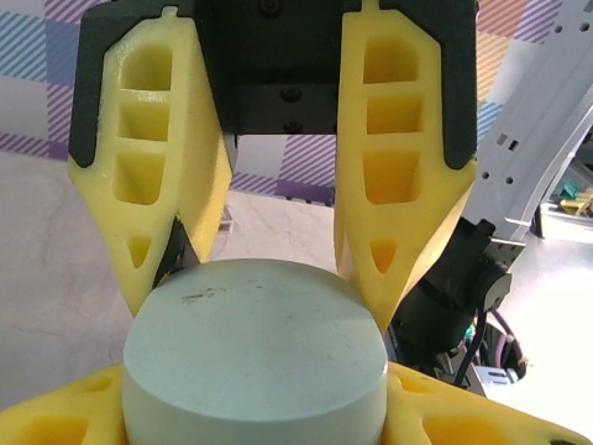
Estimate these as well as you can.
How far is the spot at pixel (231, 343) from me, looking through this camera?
About 7.0 cm
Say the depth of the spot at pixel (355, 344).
About 7.4 cm
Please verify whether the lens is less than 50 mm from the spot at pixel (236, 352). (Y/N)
N
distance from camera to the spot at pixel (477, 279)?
About 41.5 cm
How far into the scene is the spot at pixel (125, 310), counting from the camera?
About 43.4 cm
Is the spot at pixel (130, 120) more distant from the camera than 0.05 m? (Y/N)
Y
